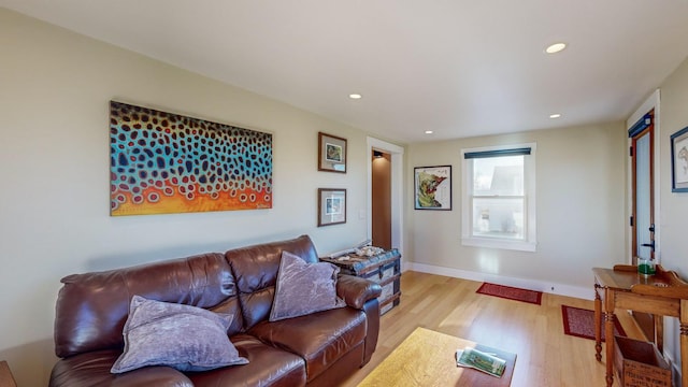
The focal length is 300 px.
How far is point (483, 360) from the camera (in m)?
1.66
